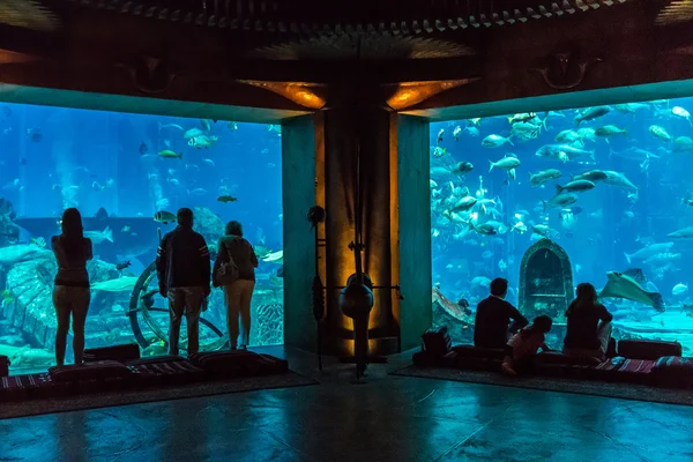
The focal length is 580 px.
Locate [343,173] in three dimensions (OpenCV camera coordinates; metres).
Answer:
(-0.04, -0.77, 7.90)

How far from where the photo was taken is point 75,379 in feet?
18.1

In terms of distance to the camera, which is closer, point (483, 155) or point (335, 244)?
point (335, 244)

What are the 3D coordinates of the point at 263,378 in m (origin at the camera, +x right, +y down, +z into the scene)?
(-0.87, 1.56, 6.18)

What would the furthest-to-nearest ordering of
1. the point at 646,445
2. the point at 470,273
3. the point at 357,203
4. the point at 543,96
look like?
the point at 470,273 > the point at 543,96 > the point at 357,203 > the point at 646,445

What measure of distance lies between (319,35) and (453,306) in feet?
26.8

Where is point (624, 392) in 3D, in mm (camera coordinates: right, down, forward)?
(2494, 1447, 5238)

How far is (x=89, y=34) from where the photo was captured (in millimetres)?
7004

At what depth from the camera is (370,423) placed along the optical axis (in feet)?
14.8

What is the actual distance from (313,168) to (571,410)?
4761 mm

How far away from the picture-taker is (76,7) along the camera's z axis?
692 cm

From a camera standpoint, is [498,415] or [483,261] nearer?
[498,415]

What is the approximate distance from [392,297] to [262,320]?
44.0 feet

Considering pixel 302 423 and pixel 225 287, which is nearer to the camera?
pixel 302 423

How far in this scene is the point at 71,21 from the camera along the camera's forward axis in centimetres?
688

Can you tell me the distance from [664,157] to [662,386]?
71486 mm

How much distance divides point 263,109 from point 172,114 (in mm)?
1518

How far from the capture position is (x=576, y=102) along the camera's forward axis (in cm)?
789

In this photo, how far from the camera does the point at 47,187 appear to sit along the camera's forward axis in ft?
219

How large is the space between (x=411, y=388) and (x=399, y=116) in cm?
405

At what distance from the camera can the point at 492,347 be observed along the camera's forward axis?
6.58 m

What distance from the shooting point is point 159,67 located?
24.1 ft

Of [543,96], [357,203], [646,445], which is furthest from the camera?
[543,96]
